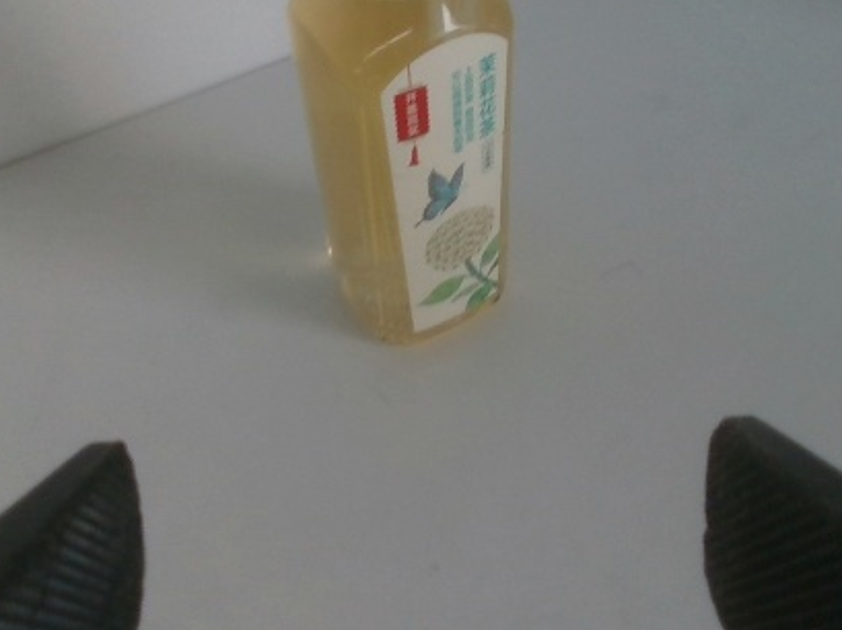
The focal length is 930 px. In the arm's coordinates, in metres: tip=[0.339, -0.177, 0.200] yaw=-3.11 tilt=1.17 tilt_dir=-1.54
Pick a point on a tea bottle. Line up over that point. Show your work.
Tea bottle: at (404, 136)
Where the gripper would land: below the picture
Error right in the picture ≈ -0.002 m
Error up in the picture ≈ 0.165 m
Picture right, in the arm's axes = (cos(yaw), sin(yaw)) = (cos(-3.11), sin(-3.11)) = (-1.000, -0.032)
Picture up, in the arm's axes = (-sin(yaw), cos(yaw)) = (0.032, -1.000)
Move = error right × picture right + error up × picture up = -0.002 × (-1.000, -0.032) + 0.165 × (0.032, -1.000) = (0.007, -0.165) m
Target = tip + move = (0.339, -0.177) + (0.007, -0.165) = (0.346, -0.342) m
Distance to move = √(0.007² + (-0.165)²) = 0.165 m
Lined up to begin with (within 0.02 m)? 0.165 ≥ 0.02, so no
